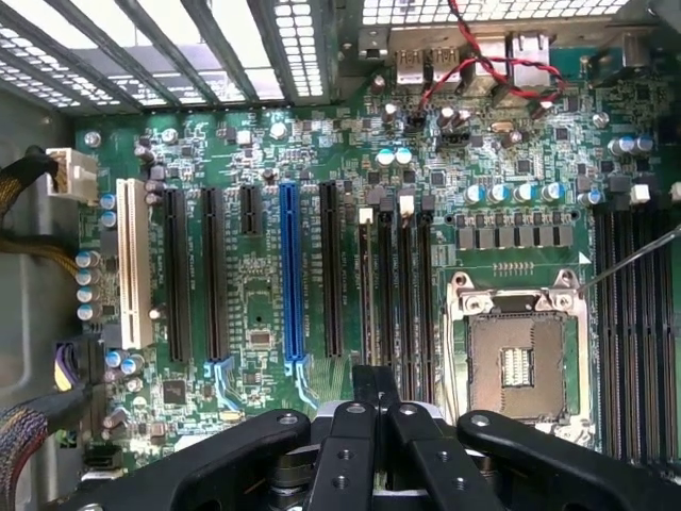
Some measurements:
Judging by eye, pixel [280, 203] is 8.5 in from the camera.
Between pixel [288, 254] and pixel [280, 203], the distance is 1.1 in.
Looking through the camera, pixel [528, 342] is about 8.6 in away.
Pixel [592, 320] lies at a distance from pixel [128, 219] of about 9.7 in.
In camera coordinates, pixel [288, 254] has a depth of 8.4 in.
Pixel [651, 377] lies at roughly 8.6 in from the camera.
Measured from the camera, pixel [288, 251] is 8.4 in away.
Measured point to point, pixel [288, 251] and pixel [651, 377] are 7.9 in apart.
